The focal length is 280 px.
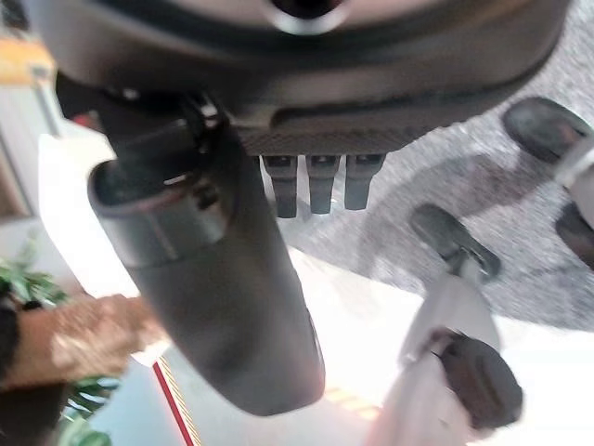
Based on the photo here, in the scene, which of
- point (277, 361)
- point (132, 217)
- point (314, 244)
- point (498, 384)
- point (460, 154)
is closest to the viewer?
point (132, 217)

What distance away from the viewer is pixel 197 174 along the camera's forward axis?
0.062m

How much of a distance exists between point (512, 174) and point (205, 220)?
61.3 centimetres

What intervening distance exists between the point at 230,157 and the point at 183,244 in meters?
0.023

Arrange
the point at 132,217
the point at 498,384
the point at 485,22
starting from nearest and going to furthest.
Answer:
the point at 485,22, the point at 132,217, the point at 498,384

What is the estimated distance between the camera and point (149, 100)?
0.186 feet

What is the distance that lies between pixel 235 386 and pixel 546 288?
678mm

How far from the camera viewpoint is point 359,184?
137mm

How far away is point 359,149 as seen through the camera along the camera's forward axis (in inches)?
3.33

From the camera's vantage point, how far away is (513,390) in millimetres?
293

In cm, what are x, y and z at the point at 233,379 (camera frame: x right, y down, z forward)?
(-2.0, 4.8, 9.2)

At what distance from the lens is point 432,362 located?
1.014 ft

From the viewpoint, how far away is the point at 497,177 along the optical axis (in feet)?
1.701

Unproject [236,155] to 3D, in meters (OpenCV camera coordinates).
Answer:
(-0.014, -0.018, 0.069)

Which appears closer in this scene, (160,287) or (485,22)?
(485,22)

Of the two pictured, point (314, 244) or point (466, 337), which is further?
point (314, 244)

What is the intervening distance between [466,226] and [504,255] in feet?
0.293

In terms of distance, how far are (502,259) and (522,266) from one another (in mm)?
35

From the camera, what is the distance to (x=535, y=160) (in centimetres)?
48.4

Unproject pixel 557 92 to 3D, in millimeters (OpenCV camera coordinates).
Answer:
(416, -218, 441)

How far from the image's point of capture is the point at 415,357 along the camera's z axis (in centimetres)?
33.2

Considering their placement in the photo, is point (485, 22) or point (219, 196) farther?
point (219, 196)

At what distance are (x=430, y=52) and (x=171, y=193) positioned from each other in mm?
55
